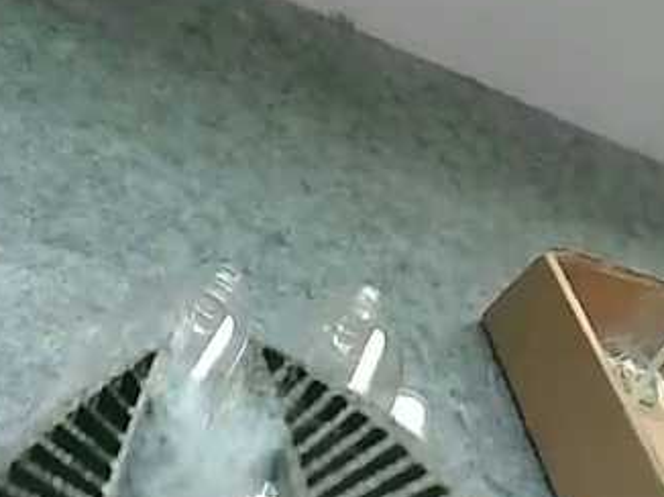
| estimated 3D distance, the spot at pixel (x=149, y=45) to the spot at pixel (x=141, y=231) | 111 millimeters |
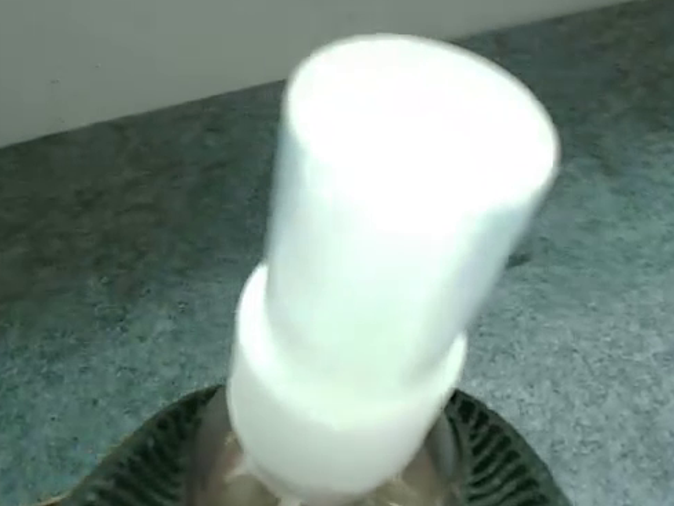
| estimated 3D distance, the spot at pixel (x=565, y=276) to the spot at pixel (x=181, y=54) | 179 millimeters |
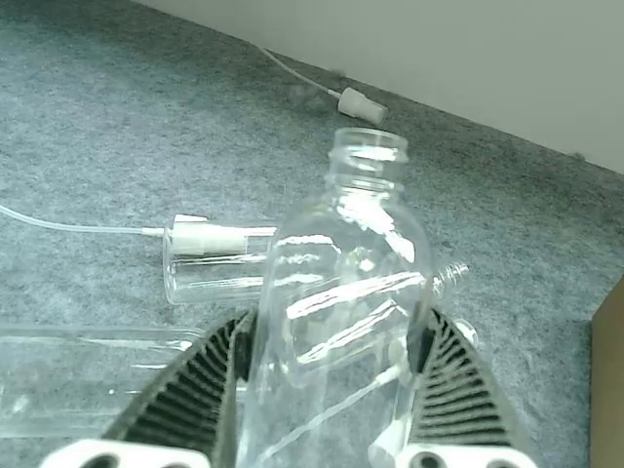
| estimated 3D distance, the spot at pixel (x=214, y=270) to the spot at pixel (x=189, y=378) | 155 millimeters |
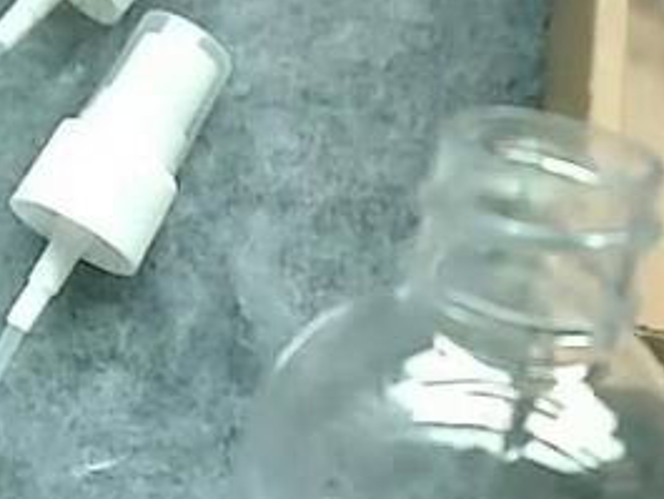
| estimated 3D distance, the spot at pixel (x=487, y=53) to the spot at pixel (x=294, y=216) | 48 millimeters |
